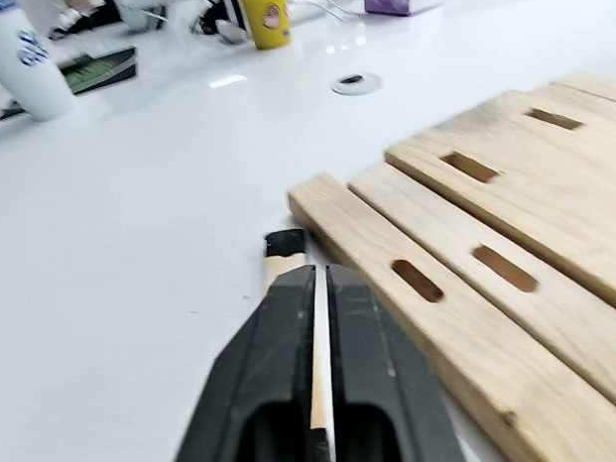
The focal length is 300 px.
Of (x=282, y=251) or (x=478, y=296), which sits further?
(x=282, y=251)

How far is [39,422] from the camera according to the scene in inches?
5.43

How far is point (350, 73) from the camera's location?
0.40 metres

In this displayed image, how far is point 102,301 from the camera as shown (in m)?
0.19

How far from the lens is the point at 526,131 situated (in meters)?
0.20

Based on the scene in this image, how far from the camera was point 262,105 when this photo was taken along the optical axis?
37.2 cm

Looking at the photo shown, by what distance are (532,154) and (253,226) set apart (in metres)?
0.18

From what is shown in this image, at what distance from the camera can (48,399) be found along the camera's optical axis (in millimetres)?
146

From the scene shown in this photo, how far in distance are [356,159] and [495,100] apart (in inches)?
4.51

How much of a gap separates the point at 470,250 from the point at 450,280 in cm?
2.1

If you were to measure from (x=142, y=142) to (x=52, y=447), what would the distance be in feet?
0.99

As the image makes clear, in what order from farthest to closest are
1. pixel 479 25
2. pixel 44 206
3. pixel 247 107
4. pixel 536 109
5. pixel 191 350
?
1. pixel 479 25
2. pixel 247 107
3. pixel 44 206
4. pixel 536 109
5. pixel 191 350

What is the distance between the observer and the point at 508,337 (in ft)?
0.37

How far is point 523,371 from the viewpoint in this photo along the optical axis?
0.10m

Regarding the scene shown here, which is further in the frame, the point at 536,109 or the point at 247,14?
the point at 247,14

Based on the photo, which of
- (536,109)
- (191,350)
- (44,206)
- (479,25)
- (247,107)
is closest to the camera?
(191,350)

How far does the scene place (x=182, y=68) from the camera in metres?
0.55

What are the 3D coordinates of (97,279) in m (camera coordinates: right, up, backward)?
(-0.139, -0.032, -0.203)

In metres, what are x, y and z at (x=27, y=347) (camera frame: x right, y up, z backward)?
(-0.161, -0.067, -0.172)

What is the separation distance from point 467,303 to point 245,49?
60.4cm

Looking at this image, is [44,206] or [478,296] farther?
[44,206]

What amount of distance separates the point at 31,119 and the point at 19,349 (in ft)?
1.53

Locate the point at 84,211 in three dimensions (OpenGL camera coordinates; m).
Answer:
(-0.190, 0.016, -0.264)
